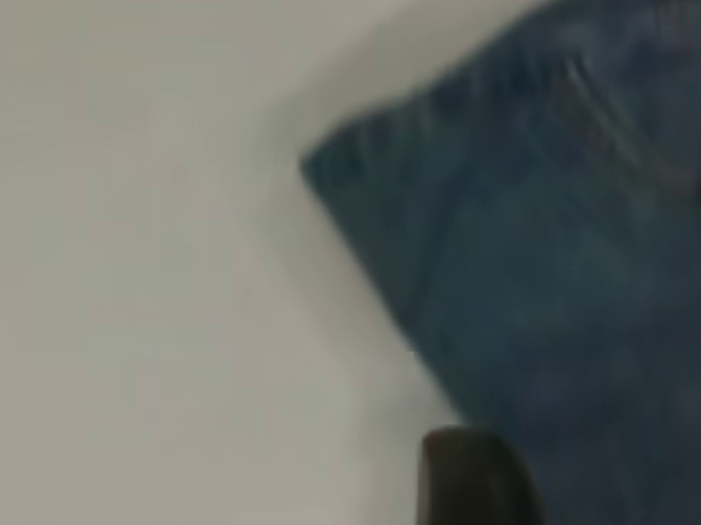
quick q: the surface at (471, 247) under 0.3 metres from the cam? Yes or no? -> no
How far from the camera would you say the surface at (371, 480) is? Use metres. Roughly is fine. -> 0.54 metres
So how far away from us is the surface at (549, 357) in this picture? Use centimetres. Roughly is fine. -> 52 centimetres
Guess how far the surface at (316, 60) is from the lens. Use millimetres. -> 570 millimetres
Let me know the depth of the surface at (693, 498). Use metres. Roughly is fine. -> 0.49 metres
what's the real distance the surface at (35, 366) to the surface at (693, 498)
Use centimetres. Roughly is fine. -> 25 centimetres
